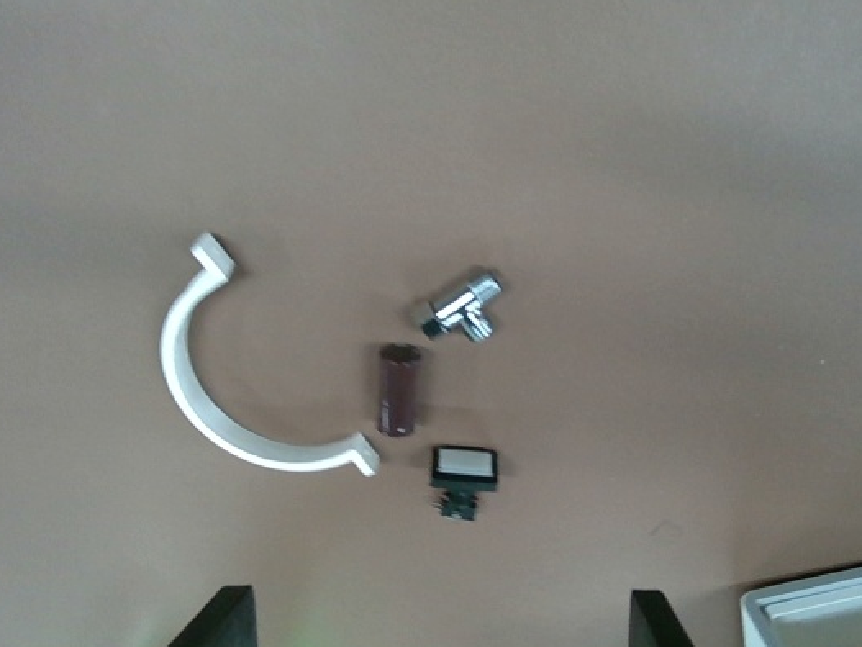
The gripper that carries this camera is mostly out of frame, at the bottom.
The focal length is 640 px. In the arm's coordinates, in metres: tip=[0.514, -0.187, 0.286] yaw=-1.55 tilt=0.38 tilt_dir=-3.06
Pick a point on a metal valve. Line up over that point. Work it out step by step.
Metal valve: pixel (462, 305)
Going straight down, the gripper lands at: (452, 281)
Error right in the image ≈ 0.006 m
Error up in the image ≈ -0.011 m
Image right, in the arm's axes = (cos(yaw), sin(yaw)) = (cos(-1.55), sin(-1.55)) = (0.021, -1.000)
Image up, in the arm's axes = (-sin(yaw), cos(yaw)) = (1.000, 0.021)
Move = error right × image right + error up × image up = 0.006 × (0.021, -1.000) + (-0.011) × (1.000, 0.021) = (-0.011, -0.006) m
Goal = tip + move = (0.514, -0.187) + (-0.011, -0.006) = (0.503, -0.193) m
Length of the move = √((-0.011)² + (-0.006)²) = 0.013 m
Already lined up (within 0.02 m)? 0.013 < 0.02, so yes
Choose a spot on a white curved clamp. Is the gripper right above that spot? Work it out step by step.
White curved clamp: pixel (210, 421)
Going straight down, the gripper lands at: (452, 281)
Error right in the image ≈ -0.179 m
Error up in the image ≈ -0.096 m
Image right, in the arm's axes = (cos(yaw), sin(yaw)) = (cos(-1.55), sin(-1.55)) = (0.021, -1.000)
Image up, in the arm's axes = (-sin(yaw), cos(yaw)) = (1.000, 0.021)
Move = error right × image right + error up × image up = -0.179 × (0.021, -1.000) + (-0.096) × (1.000, 0.021) = (-0.100, 0.177) m
Goal = tip + move = (0.514, -0.187) + (-0.100, 0.177) = (0.414, -0.010) m
Length of the move = √((-0.100)² + 0.177²) = 0.203 m
Lined up (within 0.02 m)? 0.203 ≥ 0.02, so no
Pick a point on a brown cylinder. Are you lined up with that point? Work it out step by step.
Brown cylinder: pixel (399, 390)
Going straight down, the gripper lands at: (452, 281)
Error right in the image ≈ -0.039 m
Error up in the image ≈ -0.070 m
Image right, in the arm's axes = (cos(yaw), sin(yaw)) = (cos(-1.55), sin(-1.55)) = (0.021, -1.000)
Image up, in the arm's axes = (-sin(yaw), cos(yaw)) = (1.000, 0.021)
Move = error right × image right + error up × image up = -0.039 × (0.021, -1.000) + (-0.070) × (1.000, 0.021) = (-0.071, 0.038) m
Goal = tip + move = (0.514, -0.187) + (-0.071, 0.038) = (0.443, -0.149) m
Length of the move = √((-0.071)² + 0.038²) = 0.081 m
Lined up (within 0.02 m)? 0.081 ≥ 0.02, so no
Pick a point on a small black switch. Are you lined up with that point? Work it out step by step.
Small black switch: pixel (462, 470)
Going straight down, the gripper lands at: (452, 281)
Error right in the image ≈ 0.002 m
Error up in the image ≈ -0.138 m
Image right, in the arm's axes = (cos(yaw), sin(yaw)) = (cos(-1.55), sin(-1.55)) = (0.021, -1.000)
Image up, in the arm's axes = (-sin(yaw), cos(yaw)) = (1.000, 0.021)
Move = error right × image right + error up × image up = 0.002 × (0.021, -1.000) + (-0.138) × (1.000, 0.021) = (-0.138, -0.005) m
Goal = tip + move = (0.514, -0.187) + (-0.138, -0.005) = (0.376, -0.192) m
Length of the move = √((-0.138)² + (-0.005)²) = 0.138 m
Lined up (within 0.02 m)? 0.138 ≥ 0.02, so no
